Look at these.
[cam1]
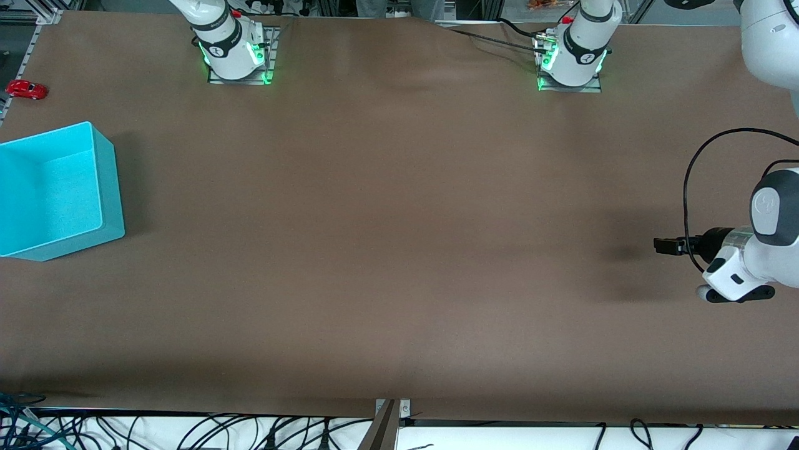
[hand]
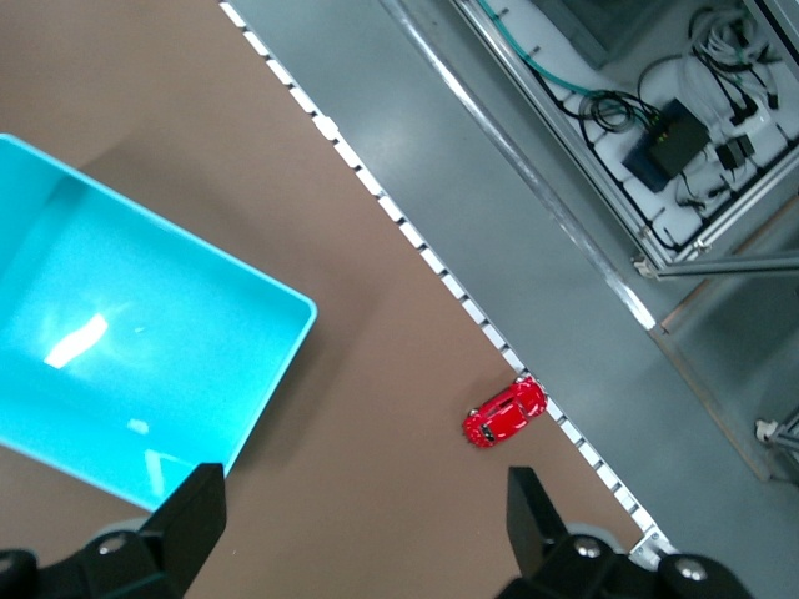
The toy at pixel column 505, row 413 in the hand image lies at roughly 559 mm from the camera.
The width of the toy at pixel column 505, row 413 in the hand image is 48 mm.
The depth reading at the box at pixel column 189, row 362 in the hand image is 537 mm.
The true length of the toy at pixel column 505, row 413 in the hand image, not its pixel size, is 106 mm.
